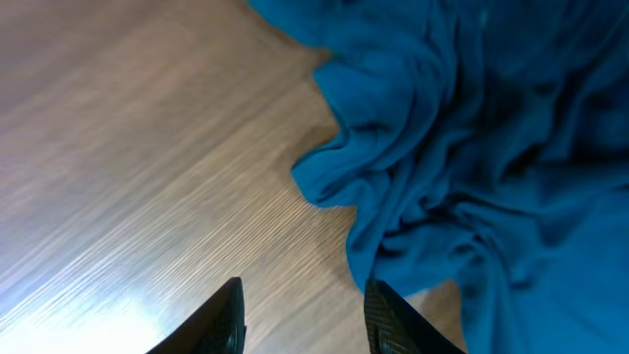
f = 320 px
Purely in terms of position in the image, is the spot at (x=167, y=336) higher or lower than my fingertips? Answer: lower
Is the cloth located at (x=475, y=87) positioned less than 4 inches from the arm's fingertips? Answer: no
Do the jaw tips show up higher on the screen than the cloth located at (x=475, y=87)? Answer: no
